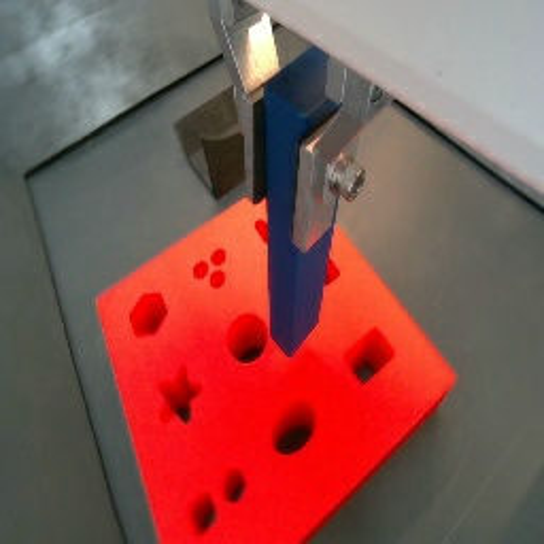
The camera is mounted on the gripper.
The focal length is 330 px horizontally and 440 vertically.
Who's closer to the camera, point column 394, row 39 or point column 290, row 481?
Point column 394, row 39
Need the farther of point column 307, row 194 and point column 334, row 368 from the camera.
Point column 334, row 368
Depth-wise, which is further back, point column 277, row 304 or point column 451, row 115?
Point column 277, row 304
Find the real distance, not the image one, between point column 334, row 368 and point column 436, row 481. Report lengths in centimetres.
About 10.8 centimetres
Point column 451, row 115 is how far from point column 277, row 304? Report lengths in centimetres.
About 14.1 centimetres
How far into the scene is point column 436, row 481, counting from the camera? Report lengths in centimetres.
About 26.7 centimetres
